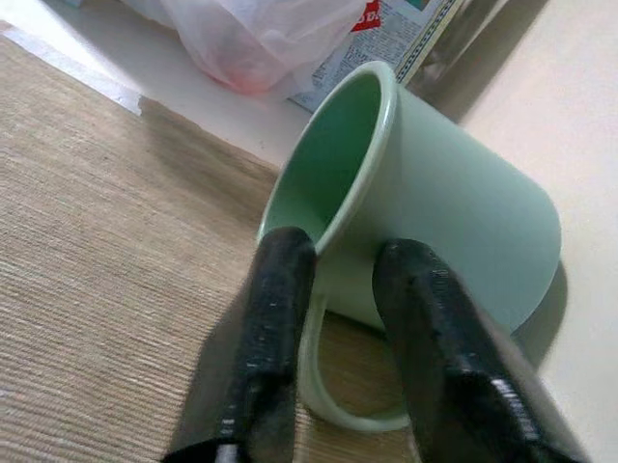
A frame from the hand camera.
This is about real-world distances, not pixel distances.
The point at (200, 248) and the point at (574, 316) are 13.0 centimetres apart.
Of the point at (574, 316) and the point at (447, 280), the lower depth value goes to the point at (447, 280).
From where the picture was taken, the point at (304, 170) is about 17.9 centimetres away.
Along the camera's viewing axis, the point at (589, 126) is 16.2 centimetres out.
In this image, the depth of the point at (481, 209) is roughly 11.2 centimetres.
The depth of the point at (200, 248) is 14.2 centimetres.
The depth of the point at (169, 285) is 12.3 centimetres.
